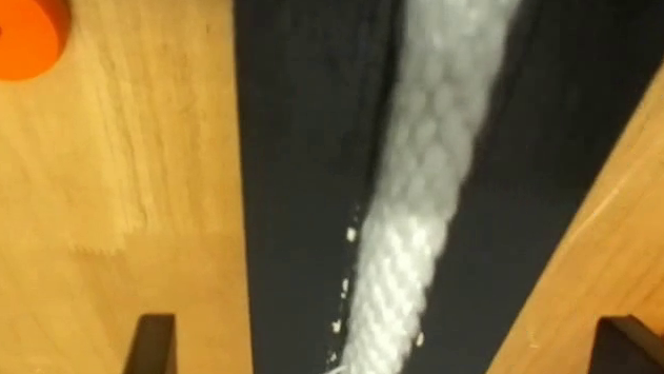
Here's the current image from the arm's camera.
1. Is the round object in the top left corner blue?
No, the round object in the top left corner is orange.
2. camera to pixel x=505, y=70 distance pls
[m]
about 0.127 m
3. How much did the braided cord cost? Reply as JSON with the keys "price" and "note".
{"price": null, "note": "The price can't be told from the photo."}
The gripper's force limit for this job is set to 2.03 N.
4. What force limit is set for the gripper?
2.03 N
5. depth of pixel x=520, y=67
[m]
about 0.127 m
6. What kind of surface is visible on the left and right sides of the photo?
It is a light brown surface that looks like wood.
